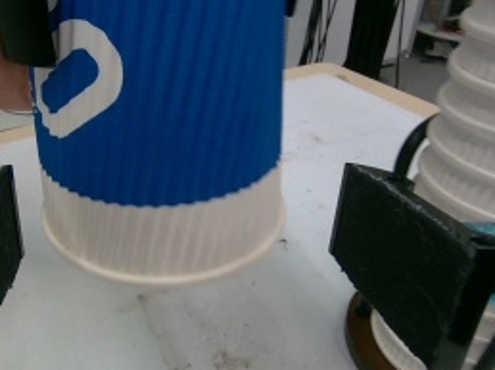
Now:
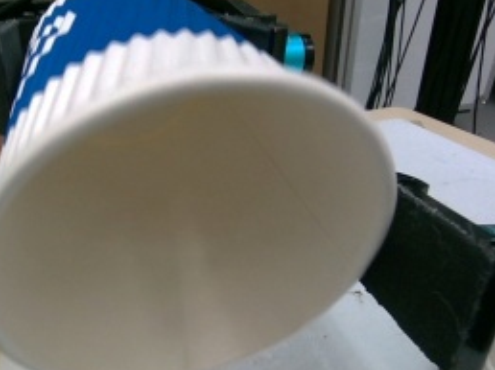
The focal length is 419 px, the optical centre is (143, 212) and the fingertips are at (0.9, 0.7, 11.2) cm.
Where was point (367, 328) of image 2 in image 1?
[291, 273]
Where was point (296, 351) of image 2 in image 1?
[226, 299]
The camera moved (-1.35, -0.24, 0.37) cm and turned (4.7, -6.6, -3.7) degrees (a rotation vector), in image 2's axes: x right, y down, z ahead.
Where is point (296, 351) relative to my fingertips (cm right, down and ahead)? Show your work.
Match in image 1: (226, 299)
Lens distortion: small
With the camera's turn undone = (226, 299) rotated by (-4.7, 6.6, 3.7) degrees = (273, 346)
Disparity in x = 273 - 296 = -23 px
Pixels from centre = 273 - 143 = 130 px
Depth = (focal length · move right - pixels from centre · move ahead) / disparity = (419 · (-1.35) - 130 · 0.37) / (-23) = (-565.65 - 48.1) / (-23) = -613.75 / (-23) = 26.7 cm
Right of the camera ≈ 9.8 cm
Down from the camera ≈ 9.0 cm
Offset = (right, down, depth) - fingertips = (9.8, 9.0, 26.7) - (0.9, 0.7, 11.2) = (8.9, 8.3, 15.5) cm
Would closing now pinch that exact spot? no
